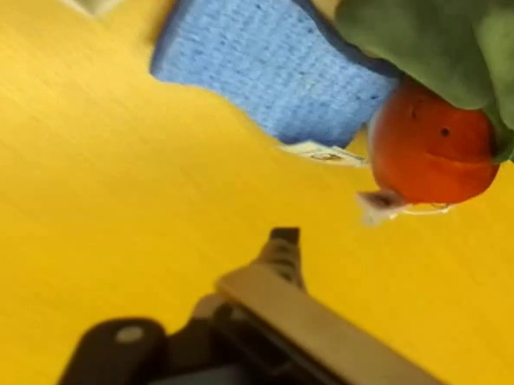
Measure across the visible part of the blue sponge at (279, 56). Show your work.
Actual span ≈ 11.4 cm
Opposite edges: (176, 0), (378, 109)
Span in pixels = √((378 − 176)² + (109 − 0)²) = 230 px
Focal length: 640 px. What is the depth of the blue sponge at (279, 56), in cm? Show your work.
Depth = focal length × actual span / span in pixels = 640 × 11.4 / 230 = 31.7 cm
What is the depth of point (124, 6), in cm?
29.4
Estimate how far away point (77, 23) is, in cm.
29.2
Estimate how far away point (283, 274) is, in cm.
13.7
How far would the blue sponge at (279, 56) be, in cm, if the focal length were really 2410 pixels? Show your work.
Depth = focal length × actual span / span in pixels = 2410 × 11.4 / 230 = 119.5 cm
